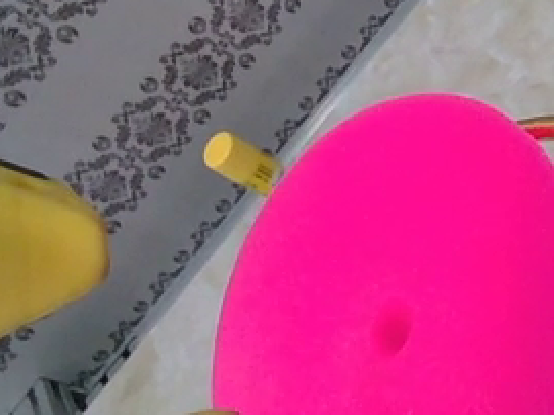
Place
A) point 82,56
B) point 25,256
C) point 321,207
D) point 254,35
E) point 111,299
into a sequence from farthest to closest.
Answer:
point 111,299
point 254,35
point 82,56
point 25,256
point 321,207

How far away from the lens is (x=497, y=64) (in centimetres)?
55.0

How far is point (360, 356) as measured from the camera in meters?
0.129

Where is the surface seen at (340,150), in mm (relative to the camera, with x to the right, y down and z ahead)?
(11, -10, 144)

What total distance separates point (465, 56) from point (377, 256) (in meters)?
0.472

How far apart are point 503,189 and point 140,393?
1.945 feet

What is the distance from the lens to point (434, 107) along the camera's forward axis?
129 mm

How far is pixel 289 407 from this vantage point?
13.4 centimetres

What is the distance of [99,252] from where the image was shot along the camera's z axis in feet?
0.625

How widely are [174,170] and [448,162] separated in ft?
1.953

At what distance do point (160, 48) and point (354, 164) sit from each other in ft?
1.706

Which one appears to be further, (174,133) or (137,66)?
(174,133)

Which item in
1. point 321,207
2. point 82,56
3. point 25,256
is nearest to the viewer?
point 321,207

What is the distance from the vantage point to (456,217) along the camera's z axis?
4.74 inches

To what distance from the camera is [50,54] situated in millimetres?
602

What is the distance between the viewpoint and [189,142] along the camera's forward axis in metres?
0.697

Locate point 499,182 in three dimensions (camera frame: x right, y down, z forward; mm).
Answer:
(32, -4, 114)

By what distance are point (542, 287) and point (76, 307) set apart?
67.3 centimetres

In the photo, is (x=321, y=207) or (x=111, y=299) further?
(x=111, y=299)

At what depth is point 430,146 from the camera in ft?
0.417

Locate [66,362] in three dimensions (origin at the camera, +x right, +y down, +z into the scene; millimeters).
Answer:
(-183, 137, 771)

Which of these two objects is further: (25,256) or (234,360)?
(25,256)

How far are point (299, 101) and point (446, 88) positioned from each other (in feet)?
0.599
